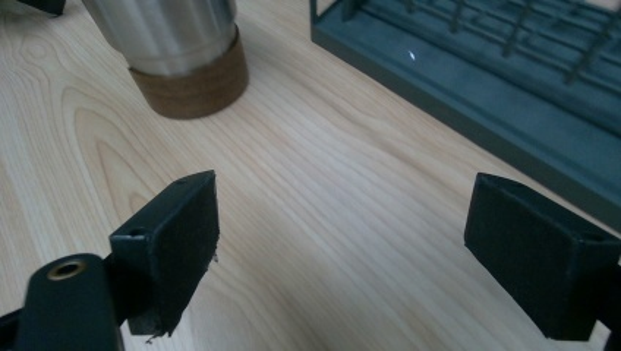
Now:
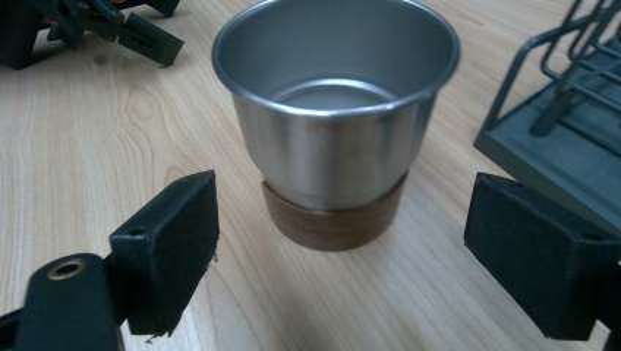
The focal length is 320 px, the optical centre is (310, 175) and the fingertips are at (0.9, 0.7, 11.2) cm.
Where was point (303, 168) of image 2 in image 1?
[146, 30]
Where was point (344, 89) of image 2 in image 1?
out of view
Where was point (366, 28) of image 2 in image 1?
out of view
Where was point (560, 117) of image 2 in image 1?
[360, 5]
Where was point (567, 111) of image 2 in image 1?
[364, 1]
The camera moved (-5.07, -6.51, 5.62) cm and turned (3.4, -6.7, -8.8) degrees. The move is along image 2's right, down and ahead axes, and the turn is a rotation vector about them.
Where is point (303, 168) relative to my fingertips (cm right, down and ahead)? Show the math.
In image 1: (146, 30)
Lens distortion: small
Corrected for the turn = (146, 30) rotated by (-3.4, 6.7, 8.8) degrees = (215, 40)
Shift in y = 40 - 168 = -128 px
Pixels from centre = 40 - 175 = -135 px
Depth = (focal length * move down - pixels from centre * move ahead) / shift = (320 * (-6.51) - (-135) * 5.62) / (-128) = (-2083.2 - (-758.7)) / (-128) = -1324.5 / (-128) = 10.3 cm
Right of the camera = (x - centre x) * depth / focal length = (303 - 310) * 10.3 / 320 = -0.2 cm
Down from the camera = (y - centre y) * depth / focal length = (168 - 175) * 10.3 / 320 = -0.2 cm
From the fingertips = (right, down, depth) - fingertips = (-0.2, -0.2, 10.3) - (0.9, 0.7, 11.2) = (-1.1, -0.9, -0.9) cm
Would the fingertips close on that exact spot? maybe
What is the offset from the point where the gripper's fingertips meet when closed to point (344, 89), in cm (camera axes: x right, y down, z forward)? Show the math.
In image 1: out of view, so can't triangulate
Depth by eye ≈ 14.6 cm
Right of the camera = (x - centre x) * depth / focal length = (344 - 310) * 14.6 / 320 = 1.6 cm
Down from the camera = (y - centre y) * depth / focal length = (89 - 175) * 14.6 / 320 = -3.9 cm
From the fingertips = (right, down, depth) - fingertips = (1.6, -3.9, 14.6) - (0.9, 0.7, 11.2) = (0.7, -4.6, 3.4) cm
Would the fingertips close on that exact spot? no
